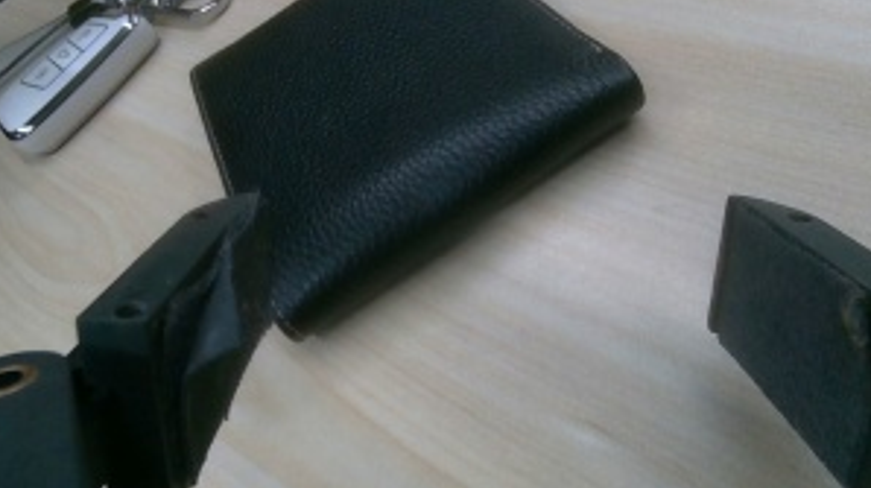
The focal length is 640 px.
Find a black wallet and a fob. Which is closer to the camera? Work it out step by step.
Black wallet: pixel (416, 89), depth ≈ 16.4 cm
Fob: pixel (86, 62), depth ≈ 23.7 cm
Compare the depths: 16.4 < 23.7
Closer to the camera: black wallet
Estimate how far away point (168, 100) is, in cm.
23.3
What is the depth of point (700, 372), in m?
0.121
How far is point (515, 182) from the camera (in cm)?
14.7
